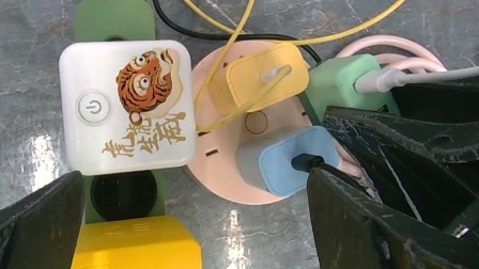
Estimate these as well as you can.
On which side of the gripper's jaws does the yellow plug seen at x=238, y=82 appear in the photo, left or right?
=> right
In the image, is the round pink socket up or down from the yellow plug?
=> down
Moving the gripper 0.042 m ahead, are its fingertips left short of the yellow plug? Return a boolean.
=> true
